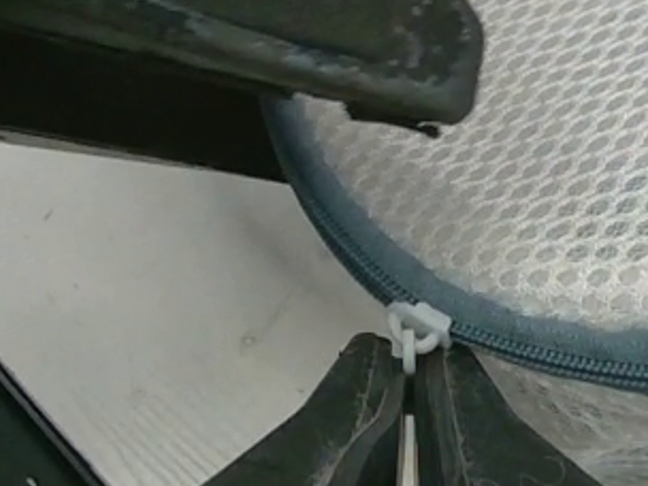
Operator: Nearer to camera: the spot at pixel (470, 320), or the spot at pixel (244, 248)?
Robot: spot at pixel (470, 320)
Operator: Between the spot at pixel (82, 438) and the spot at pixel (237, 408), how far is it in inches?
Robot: 1.9
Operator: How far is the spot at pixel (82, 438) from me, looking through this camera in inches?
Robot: 11.4
